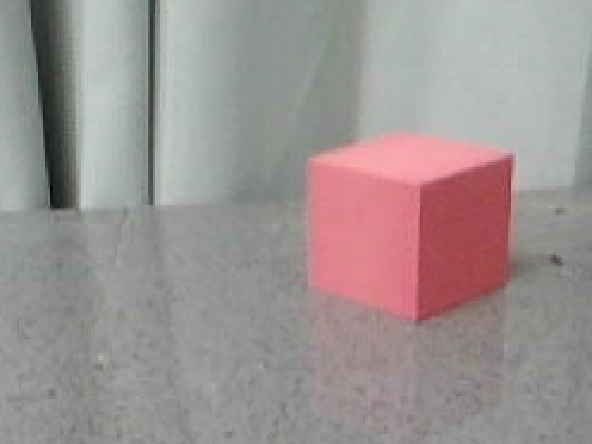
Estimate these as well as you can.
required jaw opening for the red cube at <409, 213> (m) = 0.08
